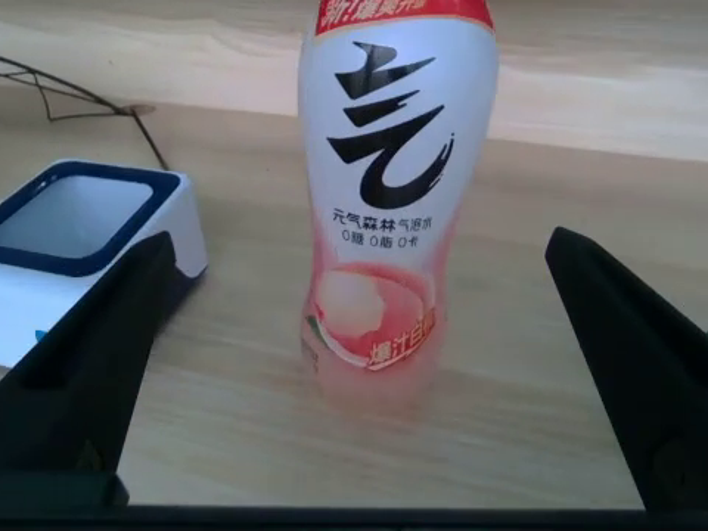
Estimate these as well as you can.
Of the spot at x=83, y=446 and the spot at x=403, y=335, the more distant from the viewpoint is the spot at x=403, y=335.
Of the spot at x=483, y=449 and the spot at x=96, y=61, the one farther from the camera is the spot at x=96, y=61.
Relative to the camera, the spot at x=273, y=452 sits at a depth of 0.204 metres.
